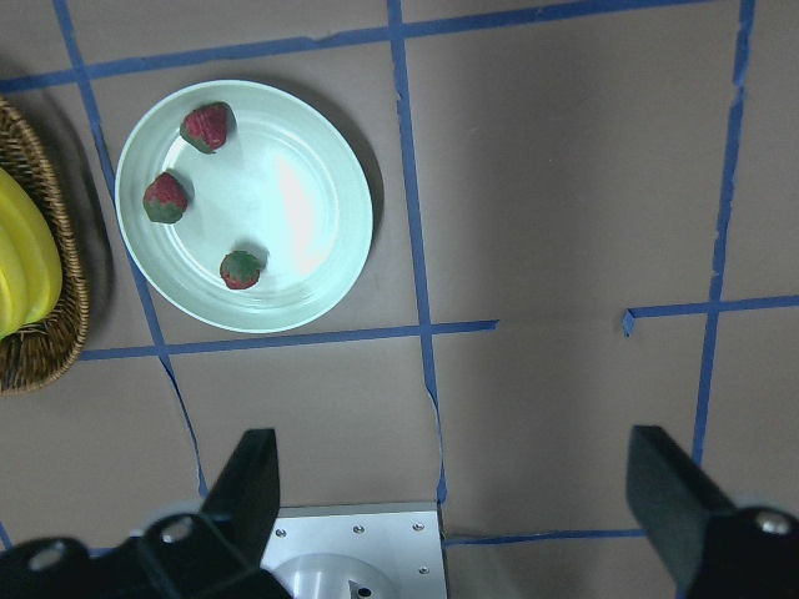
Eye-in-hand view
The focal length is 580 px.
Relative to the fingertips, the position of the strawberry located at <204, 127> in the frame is higher.
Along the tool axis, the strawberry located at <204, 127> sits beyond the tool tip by 0.276 meters.
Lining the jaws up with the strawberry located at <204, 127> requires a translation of 0.162 meters left and 0.104 meters up.
